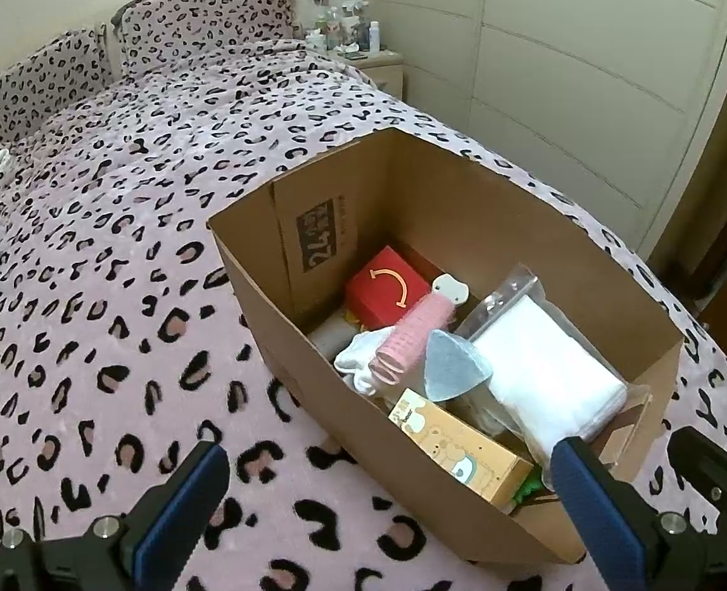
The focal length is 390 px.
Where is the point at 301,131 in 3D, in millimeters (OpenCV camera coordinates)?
(-112, -292, 643)

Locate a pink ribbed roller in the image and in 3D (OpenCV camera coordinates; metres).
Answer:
(414,336), at (0.030, 0.024, 0.227)

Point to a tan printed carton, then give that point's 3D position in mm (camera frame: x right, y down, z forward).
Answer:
[457,449], at (48, 79, 184)

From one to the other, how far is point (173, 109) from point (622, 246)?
99.0 cm

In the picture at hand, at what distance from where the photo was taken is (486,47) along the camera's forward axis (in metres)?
1.078

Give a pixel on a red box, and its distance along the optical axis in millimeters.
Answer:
[385,288], 289 millimeters

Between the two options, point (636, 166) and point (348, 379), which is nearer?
point (348, 379)

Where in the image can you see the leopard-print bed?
(52, 348)

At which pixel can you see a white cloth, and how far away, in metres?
(360, 363), 0.238 metres

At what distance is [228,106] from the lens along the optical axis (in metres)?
0.785

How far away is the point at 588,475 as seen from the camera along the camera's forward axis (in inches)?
3.08

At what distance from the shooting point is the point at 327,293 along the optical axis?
31.2 centimetres

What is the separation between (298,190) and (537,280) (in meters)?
0.160

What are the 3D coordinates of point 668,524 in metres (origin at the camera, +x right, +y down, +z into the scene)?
(0.064, 0.047, 0.052)

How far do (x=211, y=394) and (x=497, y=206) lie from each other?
0.265 meters

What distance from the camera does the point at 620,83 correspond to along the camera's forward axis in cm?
71.1

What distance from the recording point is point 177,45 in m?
1.167

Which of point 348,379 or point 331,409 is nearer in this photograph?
point 331,409

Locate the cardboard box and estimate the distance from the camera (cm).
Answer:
(337, 386), 16.3 cm

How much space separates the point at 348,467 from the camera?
271mm

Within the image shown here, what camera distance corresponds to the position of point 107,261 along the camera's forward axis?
0.427 metres

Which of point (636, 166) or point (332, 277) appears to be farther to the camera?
point (636, 166)

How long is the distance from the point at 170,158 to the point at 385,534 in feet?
2.180
